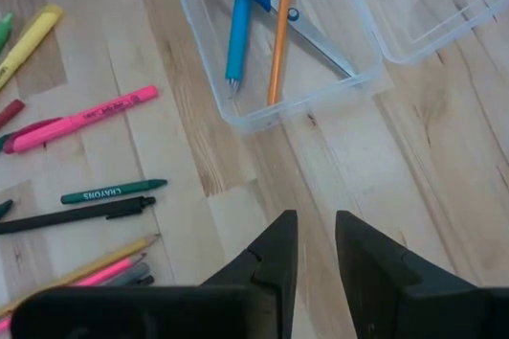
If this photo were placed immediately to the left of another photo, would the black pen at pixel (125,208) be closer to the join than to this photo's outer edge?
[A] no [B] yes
[A]
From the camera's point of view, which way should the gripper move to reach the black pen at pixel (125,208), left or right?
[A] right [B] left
[B]
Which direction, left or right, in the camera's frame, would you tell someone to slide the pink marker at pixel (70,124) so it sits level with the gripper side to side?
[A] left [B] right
[B]
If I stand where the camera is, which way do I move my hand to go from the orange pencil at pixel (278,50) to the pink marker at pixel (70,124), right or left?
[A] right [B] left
[B]
